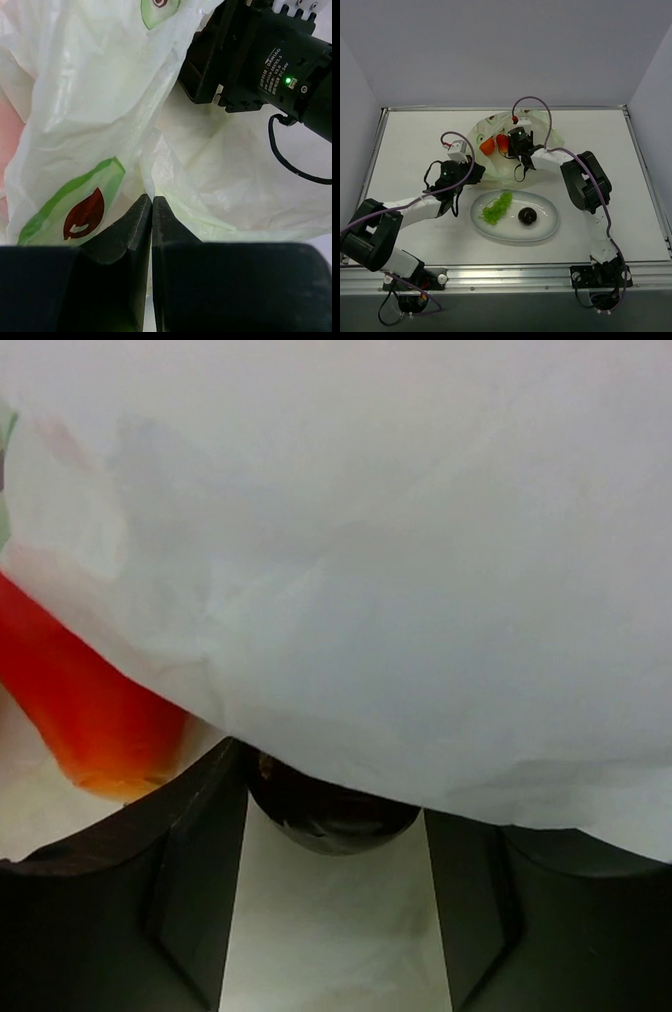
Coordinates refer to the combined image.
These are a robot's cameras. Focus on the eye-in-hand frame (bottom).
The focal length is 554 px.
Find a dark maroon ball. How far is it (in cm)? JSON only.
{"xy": [331, 823], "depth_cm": 12.0}
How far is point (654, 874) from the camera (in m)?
0.042
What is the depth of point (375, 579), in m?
0.079
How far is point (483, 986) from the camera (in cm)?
8.1
